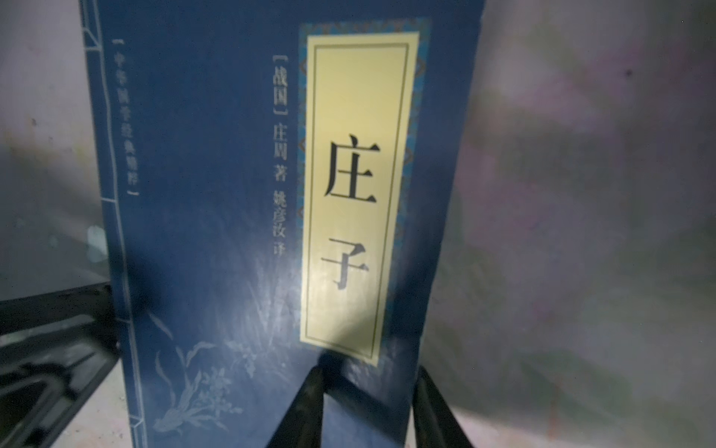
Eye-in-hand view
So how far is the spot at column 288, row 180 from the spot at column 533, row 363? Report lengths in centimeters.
9.7 centimeters
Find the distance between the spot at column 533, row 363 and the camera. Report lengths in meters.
0.083 meters
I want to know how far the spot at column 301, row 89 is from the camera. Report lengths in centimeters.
7.0 centimeters
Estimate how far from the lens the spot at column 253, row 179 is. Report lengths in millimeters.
79 millimeters
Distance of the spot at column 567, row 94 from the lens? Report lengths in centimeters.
6.6 centimeters
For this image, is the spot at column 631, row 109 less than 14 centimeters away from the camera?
yes
